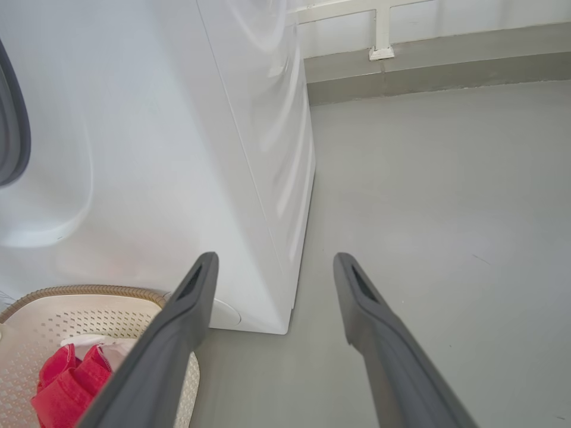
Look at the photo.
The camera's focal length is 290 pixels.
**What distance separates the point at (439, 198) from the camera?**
53.8 cm

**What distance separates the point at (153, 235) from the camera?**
25.9 cm

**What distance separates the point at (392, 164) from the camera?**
62.8 cm

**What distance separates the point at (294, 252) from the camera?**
42.9 cm

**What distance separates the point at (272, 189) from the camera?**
32.2 cm

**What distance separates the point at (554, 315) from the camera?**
36.6 cm

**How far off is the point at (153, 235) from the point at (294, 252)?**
21.8 cm

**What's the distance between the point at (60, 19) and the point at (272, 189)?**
22.2 cm

